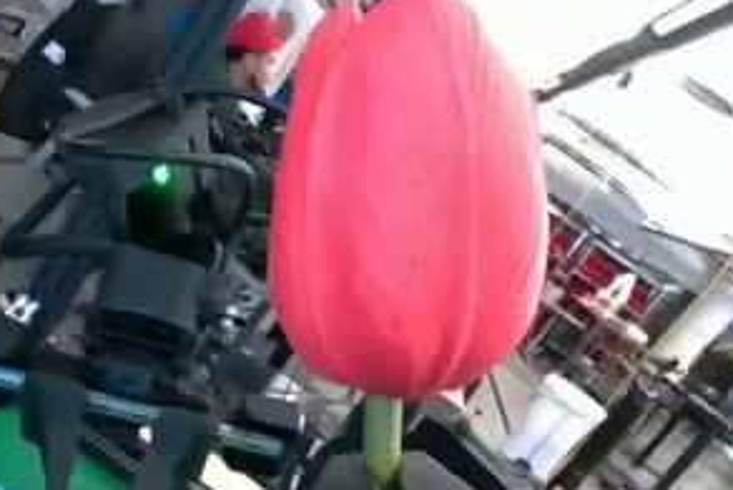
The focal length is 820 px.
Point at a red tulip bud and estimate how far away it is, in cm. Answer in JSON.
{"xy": [412, 222], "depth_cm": 8.7}
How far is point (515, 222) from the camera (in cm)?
9.0
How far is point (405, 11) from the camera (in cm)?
8.9
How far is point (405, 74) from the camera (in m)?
0.09
